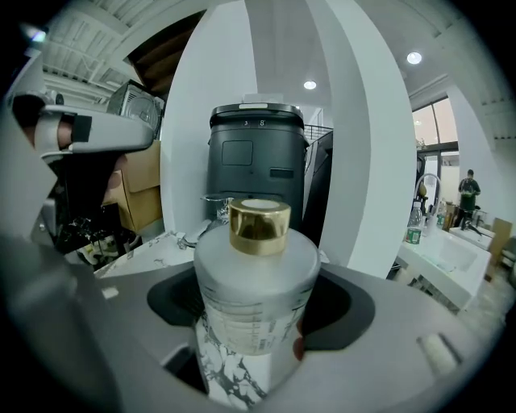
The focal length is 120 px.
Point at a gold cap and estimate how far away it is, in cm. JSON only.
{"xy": [260, 226], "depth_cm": 5.2}
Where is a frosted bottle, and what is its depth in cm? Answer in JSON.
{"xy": [255, 298], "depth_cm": 4.4}
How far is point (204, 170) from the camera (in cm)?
83.0
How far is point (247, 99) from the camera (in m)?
1.37
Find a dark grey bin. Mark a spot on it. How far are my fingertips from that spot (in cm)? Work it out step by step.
Where the fingertips would meet: pixel (250, 261), depth ≈ 10.7 cm
Dark grey bin: pixel (255, 160), depth ≈ 55.5 cm
Ahead = object depth − fingertip depth = 55.5 − 10.7 = 44.8 cm
Right of the fingertips ≈ -0.5 cm
Down from the fingertips ≈ -25.4 cm
Straight-line distance = √(ahead² + right² + down²) = √(44.8² + (-0.5)² + (-25.4)²) = 51.5 cm
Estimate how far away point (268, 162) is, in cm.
55.4
